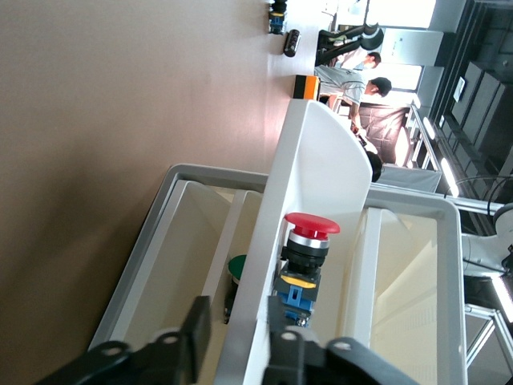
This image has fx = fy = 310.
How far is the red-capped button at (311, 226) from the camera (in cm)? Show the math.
Physical size ~ 1.7 cm
Opposite edges: (308, 238), (314, 215)
Apparent size = sqrt((314 - 308)**2 + (238 - 215)**2) = 24 px
Distance from the camera = focal length * physical size / apparent size = 310 * 1.7 / 24 = 22.0 cm
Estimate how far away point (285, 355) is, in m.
0.103
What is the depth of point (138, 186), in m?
0.290
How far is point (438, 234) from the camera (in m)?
0.279
